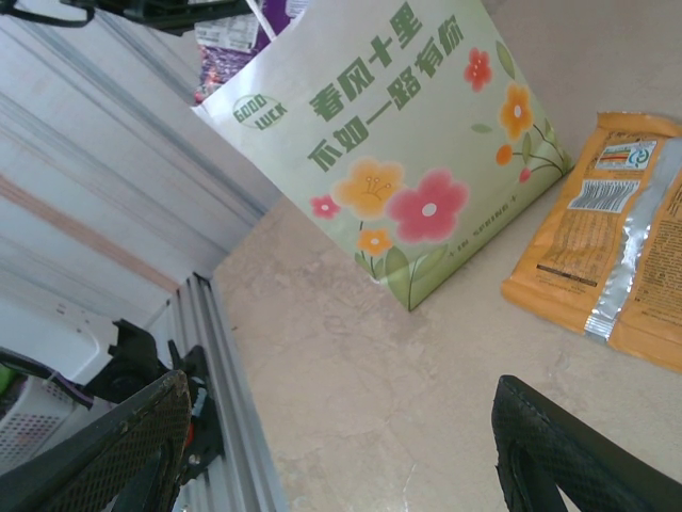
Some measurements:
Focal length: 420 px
1. Compute the norm of the vector from pixel (330, 366) to pixel (131, 237).
1. 105.6 cm 2. 49.7 cm 3. 477.5 cm 4. 224.5 cm
2
2. Pixel (229, 399) closer than 74 cm to the lens?
1. Yes 2. No
1
3. From the camera's point of view, is pixel (362, 20) or pixel (662, 484) farther away?
1. pixel (362, 20) 2. pixel (662, 484)
1
4. From this vantage point, how far off is pixel (330, 366)?
1. 44.4 cm 2. 88.0 cm
1
5. Pixel (431, 306) vs pixel (640, 347), which is nearer the lens?
1. pixel (431, 306) 2. pixel (640, 347)
2
6. What distance is there between pixel (229, 399) and pixel (362, 20)?
1. 21.2 cm 2. 97.1 cm 3. 207.6 cm 4. 45.4 cm
4
7. What's the camera depth reading for pixel (131, 237)?
1. 331.5 cm 2. 74.9 cm 3. 157.6 cm 4. 35.6 cm
2
8. Can you measure pixel (640, 347) to pixel (662, 484)?
1. 12.8 cm 2. 6.3 cm 3. 26.3 cm
3
